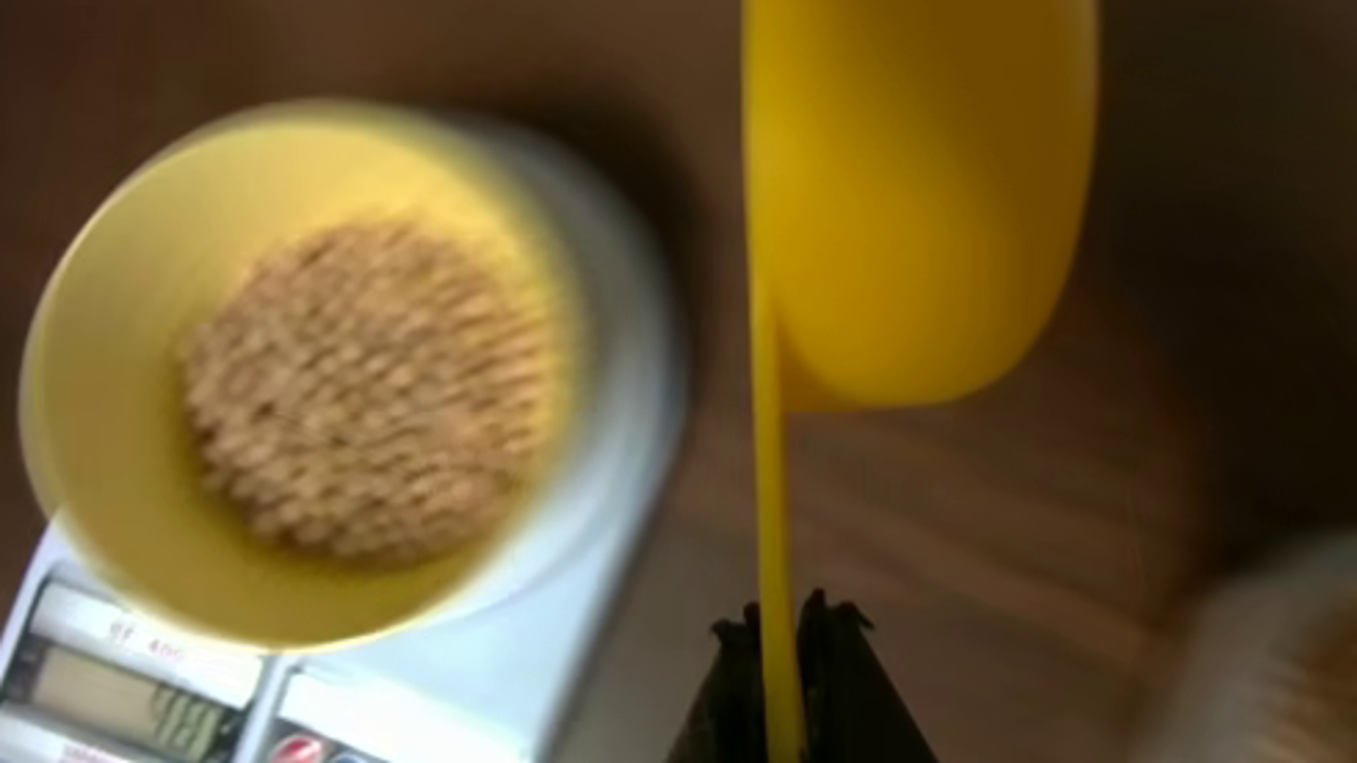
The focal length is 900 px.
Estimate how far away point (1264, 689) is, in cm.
22.0
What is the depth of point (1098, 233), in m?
0.301
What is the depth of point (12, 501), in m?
0.272
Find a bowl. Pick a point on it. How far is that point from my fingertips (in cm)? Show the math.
Where the fingertips would meet: at (763, 704), depth ~ 9.5 cm
Bowl: at (297, 167), depth ~ 20.9 cm
Ahead = object depth - fingertip depth = 20.9 - 9.5 = 11.4 cm
Right of the fingertips ~ -11.0 cm
Down from the fingertips ~ -8.3 cm
Distance = sqrt(ahead**2 + right**2 + down**2) = sqrt(11.4**2 + (-11.0)**2 + (-8.3)**2) = 17.9 cm
